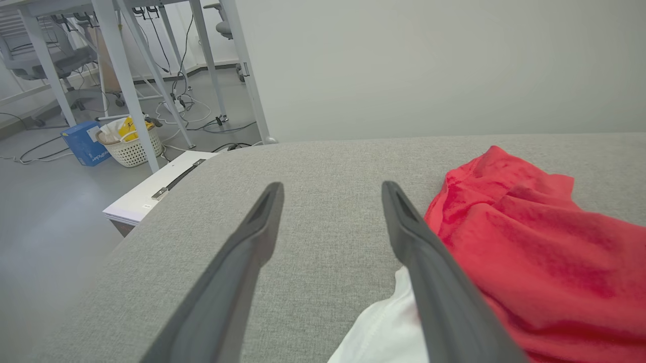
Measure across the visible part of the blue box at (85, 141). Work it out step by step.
Physical span ≈ 21.8 cm
Edge pixels: (77, 124), (96, 164)
Span in the image = √((96 - 77)² + (164 - 124)²) = 44 px
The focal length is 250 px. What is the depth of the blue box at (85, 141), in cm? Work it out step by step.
Distance from the camera = focal length × physical span / span in the image = 250 × 21.8 / 44 = 123.9 cm
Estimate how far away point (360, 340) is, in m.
0.17
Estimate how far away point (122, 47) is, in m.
0.80
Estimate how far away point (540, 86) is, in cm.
52.6
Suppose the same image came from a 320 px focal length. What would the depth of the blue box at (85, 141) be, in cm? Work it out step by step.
Distance from the camera = focal length × physical span / span in the image = 320 × 21.8 / 44 = 158.5 cm
